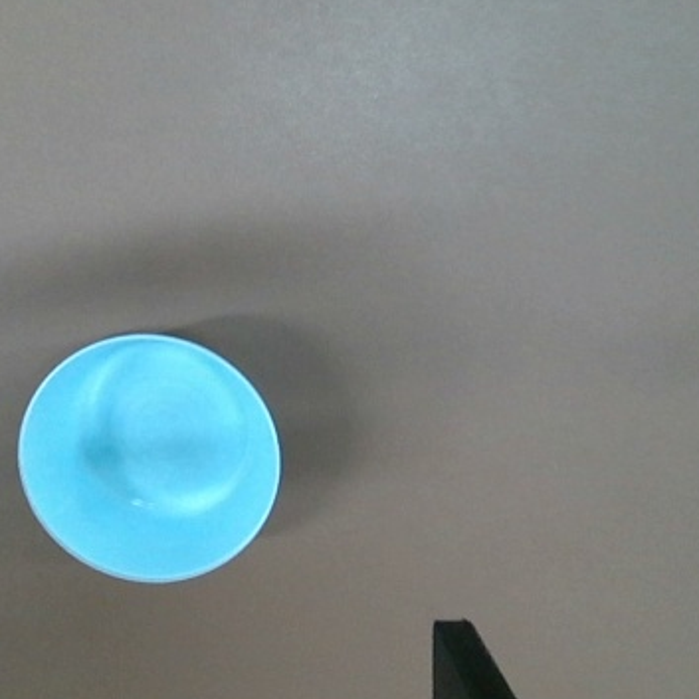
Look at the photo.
[request] how much further forward from the fingertips to the blue bowl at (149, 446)
(Unit: millimetres) No need to be exact. Answer in JSON.
[reply] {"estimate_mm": 236}
[request] Should the jaws be shifted right to match up with the blue bowl? Answer in JSON.
[reply] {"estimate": false}
